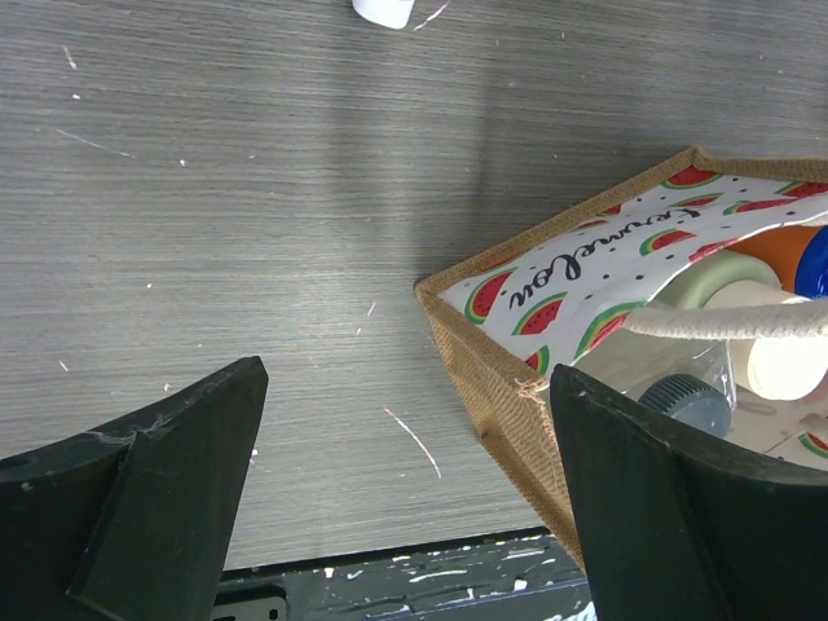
hand lateral shift for the bag handle near (778, 320): right by 11 centimetres
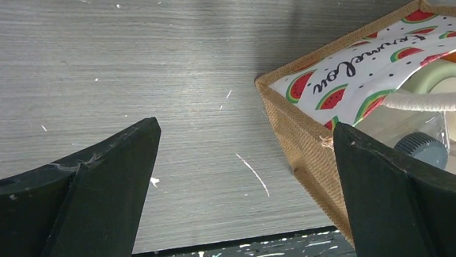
hand lateral shift for the bag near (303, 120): right by 4 centimetres
